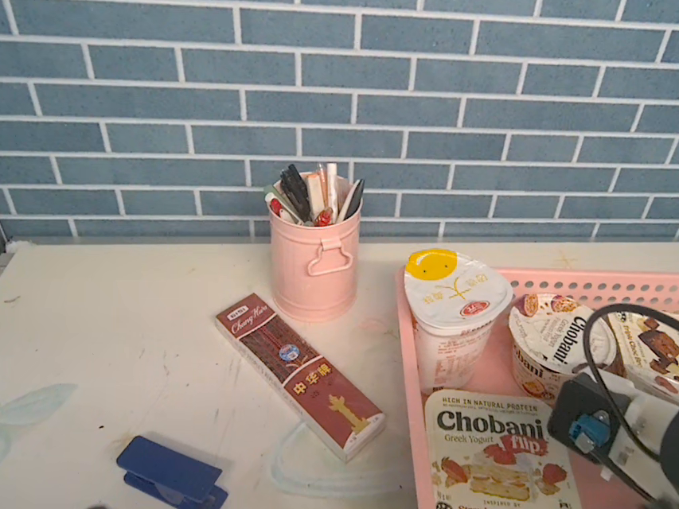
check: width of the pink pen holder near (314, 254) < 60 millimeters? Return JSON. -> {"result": false}
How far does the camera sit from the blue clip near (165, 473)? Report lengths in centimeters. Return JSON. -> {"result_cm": 39.3}
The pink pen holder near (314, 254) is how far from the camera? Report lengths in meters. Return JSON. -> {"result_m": 0.512}
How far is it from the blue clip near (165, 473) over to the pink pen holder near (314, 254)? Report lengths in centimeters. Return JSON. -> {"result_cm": 20.6}
